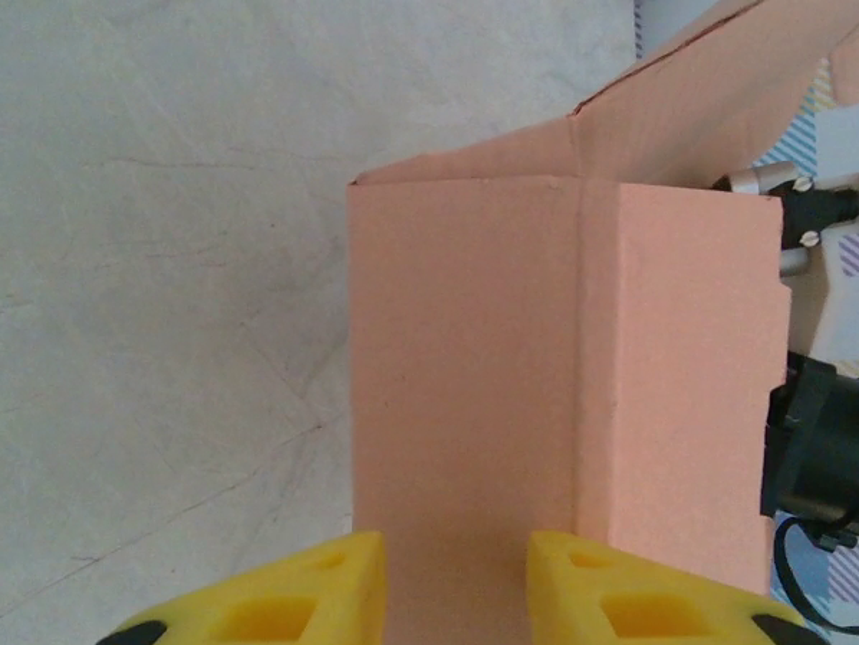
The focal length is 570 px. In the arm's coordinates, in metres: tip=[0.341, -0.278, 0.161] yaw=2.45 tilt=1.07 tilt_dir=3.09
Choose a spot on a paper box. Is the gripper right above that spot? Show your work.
Paper box: pixel (474, 390)
Where the gripper would land: (419, 553)
Gap right in the image: about 0.002 m
Gap up in the image: about 0.028 m
Image right, in the arm's axes = (cos(yaw), sin(yaw)) = (cos(2.45), sin(2.45)) = (-0.770, 0.638)
Image up, in the arm's axes = (-sin(yaw), cos(yaw)) = (-0.638, -0.770)
Move = gap right * image right + gap up * image up = 0.002 * (-0.770, 0.638) + 0.028 * (-0.638, -0.770) = (-0.019, -0.020) m
Target = tip + move = (0.341, -0.278) + (-0.019, -0.020) = (0.322, -0.298) m
Distance to move = sqrt((-0.019)^2 + (-0.020)^2) = 0.028 m
Lined up (within 0.02 m)? 0.028 >= 0.02, so no
